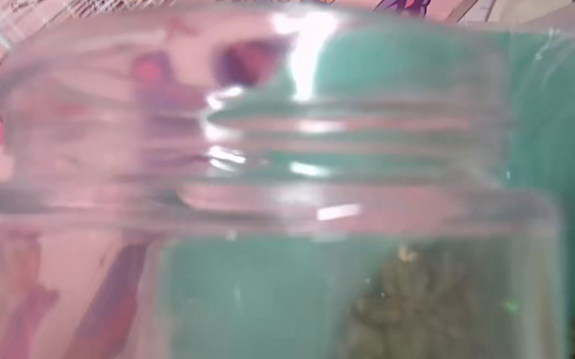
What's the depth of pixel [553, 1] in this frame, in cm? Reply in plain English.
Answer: Along the camera's viewing axis, pixel [553, 1] is 61.6 centimetres out.
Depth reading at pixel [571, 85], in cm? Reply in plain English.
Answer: From the lens, pixel [571, 85] is about 21.8 centimetres away.
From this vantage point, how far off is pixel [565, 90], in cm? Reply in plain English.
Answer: The camera sees pixel [565, 90] at a depth of 22.2 centimetres.
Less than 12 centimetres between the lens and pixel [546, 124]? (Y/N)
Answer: N.
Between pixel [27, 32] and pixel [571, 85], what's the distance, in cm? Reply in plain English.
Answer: Straight-line distance, pixel [27, 32] to pixel [571, 85]: 39.5 centimetres.
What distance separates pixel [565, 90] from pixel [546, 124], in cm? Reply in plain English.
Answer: The direct distance between pixel [565, 90] and pixel [546, 124] works out to 2.4 centimetres.
